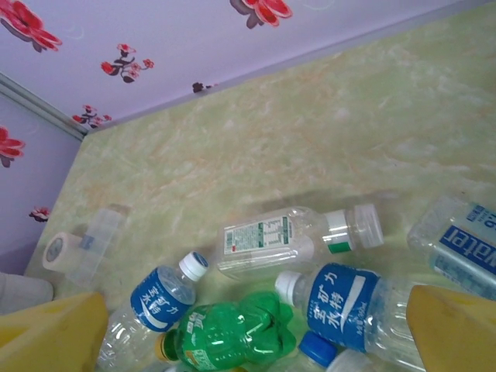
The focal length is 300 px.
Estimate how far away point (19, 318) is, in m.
0.074
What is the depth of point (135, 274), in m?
0.446
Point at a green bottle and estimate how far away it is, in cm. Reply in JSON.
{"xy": [219, 336], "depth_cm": 27.1}
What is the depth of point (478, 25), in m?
0.347
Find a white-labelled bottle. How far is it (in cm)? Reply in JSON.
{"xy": [293, 238], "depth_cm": 28.0}
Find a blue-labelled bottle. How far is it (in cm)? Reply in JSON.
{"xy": [355, 309], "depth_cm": 22.3}
